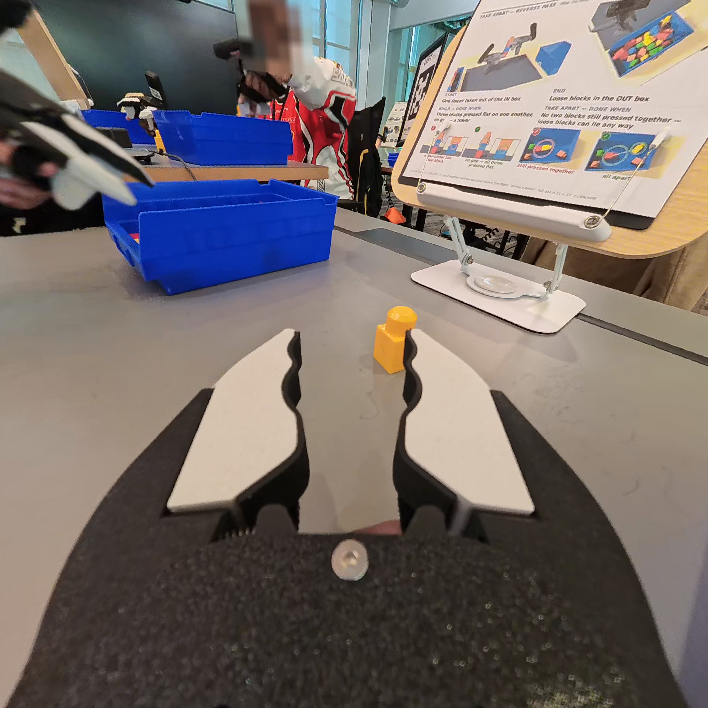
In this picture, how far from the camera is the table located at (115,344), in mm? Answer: Maybe 295 mm.
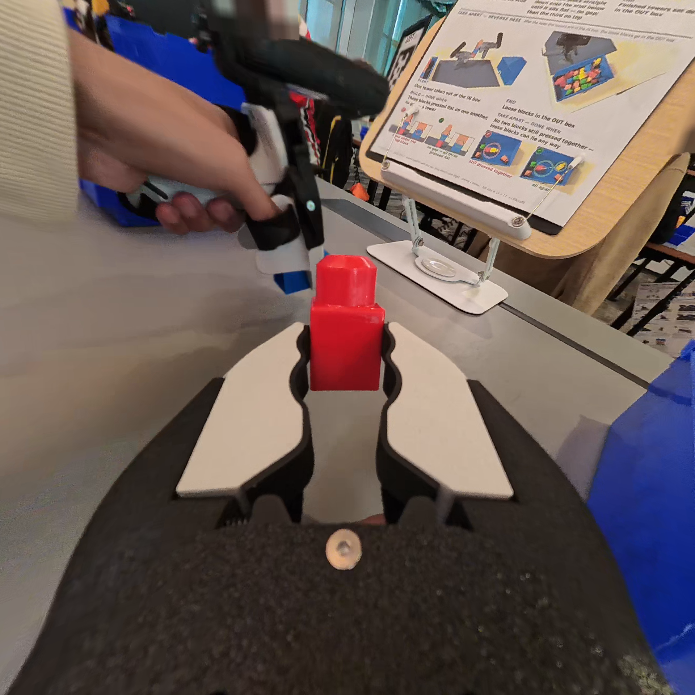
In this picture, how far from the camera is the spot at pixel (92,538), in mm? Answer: Maybe 54 mm.
